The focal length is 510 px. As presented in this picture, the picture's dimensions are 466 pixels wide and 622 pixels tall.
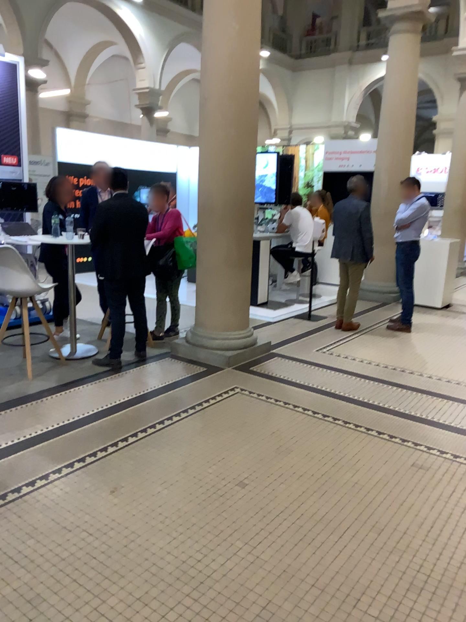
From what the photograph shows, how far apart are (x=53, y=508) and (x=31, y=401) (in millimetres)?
1417

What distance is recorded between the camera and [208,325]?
4.83m

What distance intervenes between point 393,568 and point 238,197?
3.25 meters

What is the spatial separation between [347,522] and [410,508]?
373 millimetres

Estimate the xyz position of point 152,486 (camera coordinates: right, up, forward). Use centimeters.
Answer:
(-43, -93, 269)

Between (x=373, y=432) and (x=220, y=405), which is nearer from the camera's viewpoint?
(x=373, y=432)

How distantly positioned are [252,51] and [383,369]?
9.89 ft

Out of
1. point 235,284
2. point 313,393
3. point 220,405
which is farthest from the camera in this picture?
point 235,284

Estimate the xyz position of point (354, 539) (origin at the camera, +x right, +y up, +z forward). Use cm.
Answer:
(55, -105, 235)

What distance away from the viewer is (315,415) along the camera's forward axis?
3676 mm

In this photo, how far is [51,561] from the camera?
2.14 m

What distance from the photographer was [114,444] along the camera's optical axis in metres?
3.11

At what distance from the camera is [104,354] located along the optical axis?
471 cm

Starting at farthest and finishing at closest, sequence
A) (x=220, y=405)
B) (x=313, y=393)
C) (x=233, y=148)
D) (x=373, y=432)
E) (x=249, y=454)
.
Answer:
1. (x=233, y=148)
2. (x=313, y=393)
3. (x=220, y=405)
4. (x=373, y=432)
5. (x=249, y=454)

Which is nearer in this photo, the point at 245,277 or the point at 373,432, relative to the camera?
the point at 373,432

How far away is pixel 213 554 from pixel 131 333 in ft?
8.91

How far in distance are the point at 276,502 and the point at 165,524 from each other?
0.57 meters

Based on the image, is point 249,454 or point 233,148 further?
point 233,148

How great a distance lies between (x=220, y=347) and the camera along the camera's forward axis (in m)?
4.76

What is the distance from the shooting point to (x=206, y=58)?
4.39 metres

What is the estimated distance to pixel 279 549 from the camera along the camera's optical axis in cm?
226

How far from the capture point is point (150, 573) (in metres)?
2.08

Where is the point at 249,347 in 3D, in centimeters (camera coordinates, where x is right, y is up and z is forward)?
(15, -37, 491)
